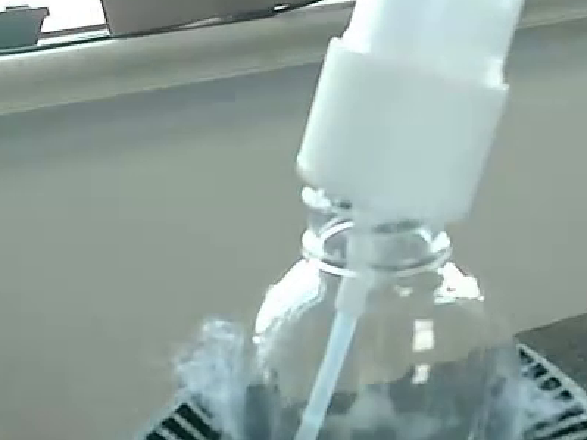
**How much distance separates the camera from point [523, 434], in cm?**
9.7cm

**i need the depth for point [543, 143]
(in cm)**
51.2cm

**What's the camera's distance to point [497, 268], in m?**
0.529m

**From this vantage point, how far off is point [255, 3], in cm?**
39.9cm

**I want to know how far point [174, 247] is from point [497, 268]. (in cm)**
25.7cm

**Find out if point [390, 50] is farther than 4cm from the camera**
Yes

